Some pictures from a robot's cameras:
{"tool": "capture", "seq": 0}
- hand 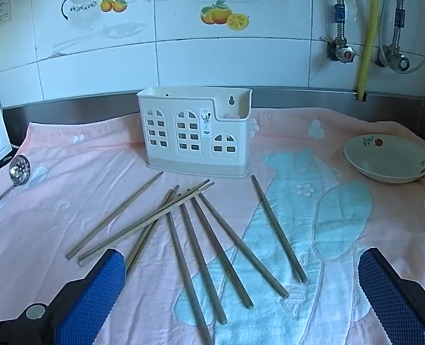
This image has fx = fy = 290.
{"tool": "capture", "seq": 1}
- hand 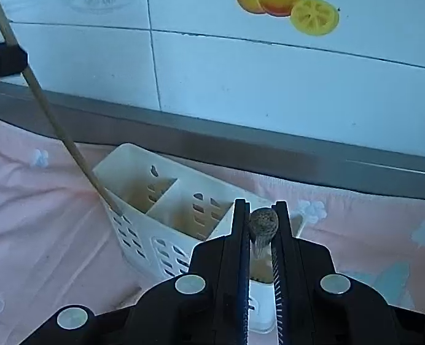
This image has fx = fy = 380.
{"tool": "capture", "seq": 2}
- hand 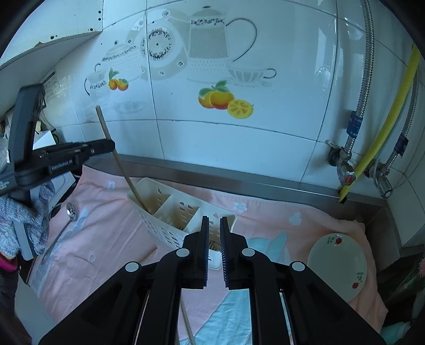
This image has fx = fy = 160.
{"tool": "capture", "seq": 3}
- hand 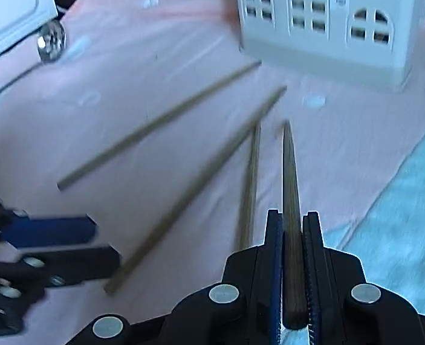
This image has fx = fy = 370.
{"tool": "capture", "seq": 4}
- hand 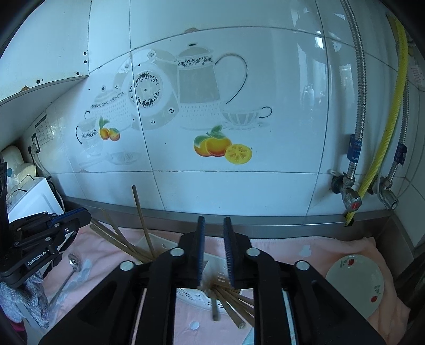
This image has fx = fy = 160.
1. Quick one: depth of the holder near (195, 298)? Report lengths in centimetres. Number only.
22.6
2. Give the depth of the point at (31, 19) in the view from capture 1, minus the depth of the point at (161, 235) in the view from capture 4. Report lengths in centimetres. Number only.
6.3
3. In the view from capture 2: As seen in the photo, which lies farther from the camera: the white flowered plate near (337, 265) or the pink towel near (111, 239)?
pink towel
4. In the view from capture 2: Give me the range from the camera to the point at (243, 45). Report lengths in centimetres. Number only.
18.6
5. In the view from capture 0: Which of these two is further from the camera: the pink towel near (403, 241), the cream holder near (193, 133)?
cream holder
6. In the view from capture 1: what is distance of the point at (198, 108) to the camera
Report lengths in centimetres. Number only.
44.0
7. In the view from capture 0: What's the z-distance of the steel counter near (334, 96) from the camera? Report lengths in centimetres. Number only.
56.8
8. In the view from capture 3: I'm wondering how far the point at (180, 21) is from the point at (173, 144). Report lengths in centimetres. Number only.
27.1
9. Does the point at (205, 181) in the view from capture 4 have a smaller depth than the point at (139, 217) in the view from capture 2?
Yes.
